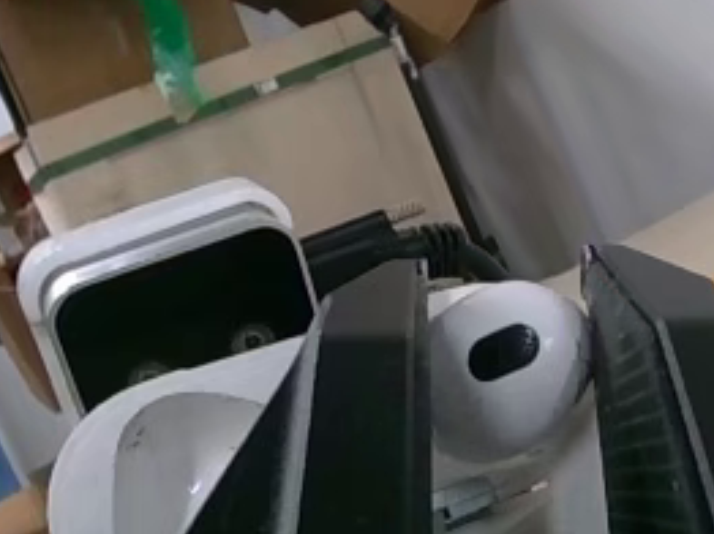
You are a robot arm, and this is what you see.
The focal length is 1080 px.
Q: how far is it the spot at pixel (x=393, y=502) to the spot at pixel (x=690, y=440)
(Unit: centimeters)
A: approx 1.9 cm
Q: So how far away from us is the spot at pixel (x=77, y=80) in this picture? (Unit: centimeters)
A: I'd say 110.8 cm.
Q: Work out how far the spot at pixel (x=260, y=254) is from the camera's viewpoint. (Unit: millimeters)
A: The camera is 192 mm from the spot at pixel (x=260, y=254).
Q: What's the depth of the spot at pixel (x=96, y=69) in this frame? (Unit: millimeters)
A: The spot at pixel (x=96, y=69) sits about 1117 mm away.
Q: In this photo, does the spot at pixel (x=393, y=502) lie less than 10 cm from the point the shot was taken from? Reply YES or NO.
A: YES
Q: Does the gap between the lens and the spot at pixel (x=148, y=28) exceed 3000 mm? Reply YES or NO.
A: NO
